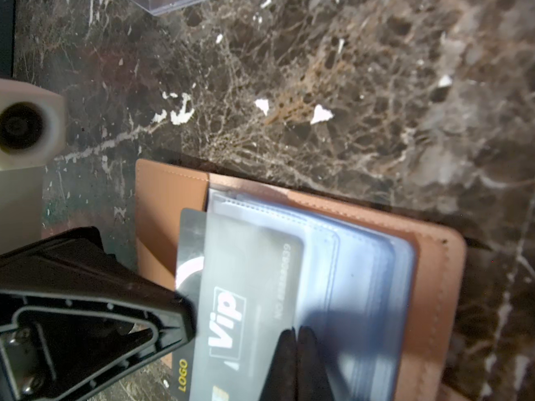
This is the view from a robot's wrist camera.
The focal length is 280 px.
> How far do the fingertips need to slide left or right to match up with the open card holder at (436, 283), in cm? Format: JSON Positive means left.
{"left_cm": -3.7}
